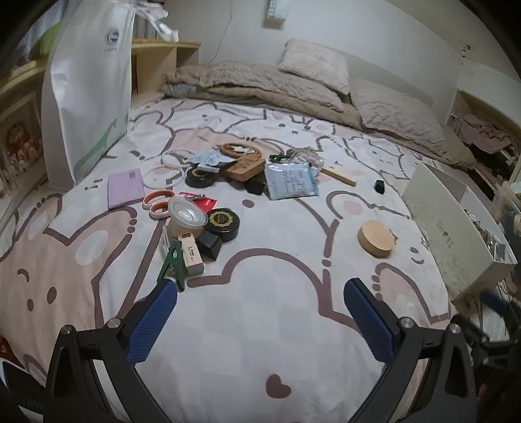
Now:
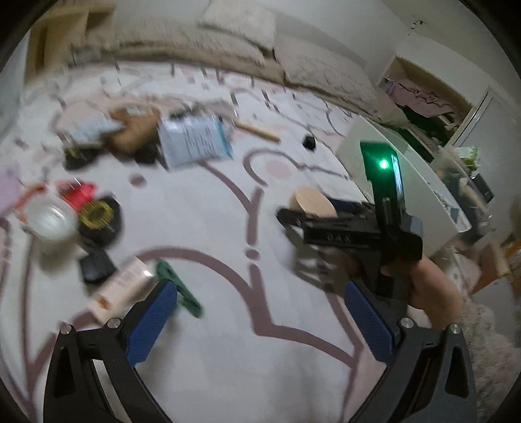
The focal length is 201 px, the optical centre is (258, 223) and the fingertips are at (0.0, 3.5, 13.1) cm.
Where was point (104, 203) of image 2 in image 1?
[225, 212]
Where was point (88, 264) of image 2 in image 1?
[213, 248]
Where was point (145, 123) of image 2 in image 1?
[252, 160]
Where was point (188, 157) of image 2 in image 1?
[286, 193]
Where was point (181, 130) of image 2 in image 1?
[281, 171]
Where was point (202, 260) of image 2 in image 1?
[292, 261]
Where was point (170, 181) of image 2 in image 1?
[272, 206]
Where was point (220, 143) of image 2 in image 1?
[310, 184]
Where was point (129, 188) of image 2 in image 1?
[242, 207]
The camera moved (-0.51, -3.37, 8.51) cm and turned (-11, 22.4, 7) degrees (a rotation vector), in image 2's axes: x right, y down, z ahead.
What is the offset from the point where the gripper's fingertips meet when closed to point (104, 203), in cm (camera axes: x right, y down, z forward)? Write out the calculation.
Same point in image 1: (225, 212)
Lens distortion: too large to triangulate
Depth by eye ≈ 14.5 cm
Right of the camera ≈ -14.4 cm
Down from the camera ≈ -1.8 cm
From the fingertips = (right, down, depth) − fingertips = (-14.4, -1.8, 14.5) − (0.0, 3.5, 13.1) = (-14.4, -5.3, 1.4) cm
Between the fingers? no
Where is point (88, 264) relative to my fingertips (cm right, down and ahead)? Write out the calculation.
Same point in image 1: (213, 248)
Lens distortion: too large to triangulate
Depth by eye ≈ 11.4 cm
Right of the camera ≈ -13.5 cm
Down from the camera ≈ 3.3 cm
From the fingertips = (right, down, depth) − fingertips = (-13.5, 3.3, 11.4) − (0.0, 3.5, 13.1) = (-13.5, -0.2, -1.7) cm
Between the fingers? no
